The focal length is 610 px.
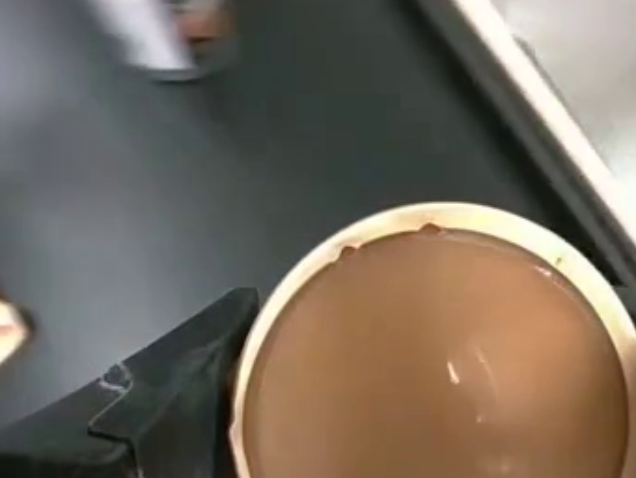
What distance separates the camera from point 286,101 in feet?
1.154

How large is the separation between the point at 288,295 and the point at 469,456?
3.3 cm

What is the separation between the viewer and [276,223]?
33.4 cm

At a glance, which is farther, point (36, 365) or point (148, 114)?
point (148, 114)

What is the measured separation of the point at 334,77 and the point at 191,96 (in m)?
0.083

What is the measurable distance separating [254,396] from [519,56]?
324mm

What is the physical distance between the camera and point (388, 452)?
0.083 meters

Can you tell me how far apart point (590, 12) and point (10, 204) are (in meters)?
1.343

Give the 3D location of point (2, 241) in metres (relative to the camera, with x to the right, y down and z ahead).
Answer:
(-0.162, 0.001, 0.334)

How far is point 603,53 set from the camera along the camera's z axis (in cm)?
128.7

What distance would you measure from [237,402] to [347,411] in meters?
0.016

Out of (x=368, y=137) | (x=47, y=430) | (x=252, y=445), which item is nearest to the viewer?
(x=47, y=430)

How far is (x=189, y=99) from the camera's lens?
1.157 feet

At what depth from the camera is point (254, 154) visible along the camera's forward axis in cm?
34.4

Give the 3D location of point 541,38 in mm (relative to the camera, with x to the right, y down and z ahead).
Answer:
(498, -446, 1296)

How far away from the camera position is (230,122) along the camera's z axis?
349 millimetres

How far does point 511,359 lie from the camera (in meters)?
0.082

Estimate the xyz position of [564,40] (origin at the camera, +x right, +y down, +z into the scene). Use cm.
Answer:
(54.9, -44.3, 129.5)

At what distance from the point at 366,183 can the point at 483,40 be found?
0.108 m

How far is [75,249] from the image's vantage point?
13.08 inches

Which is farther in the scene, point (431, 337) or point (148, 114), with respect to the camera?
point (148, 114)

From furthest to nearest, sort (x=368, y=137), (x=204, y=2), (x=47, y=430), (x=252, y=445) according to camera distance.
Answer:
(x=368, y=137) → (x=204, y=2) → (x=252, y=445) → (x=47, y=430)

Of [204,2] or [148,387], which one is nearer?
[148,387]
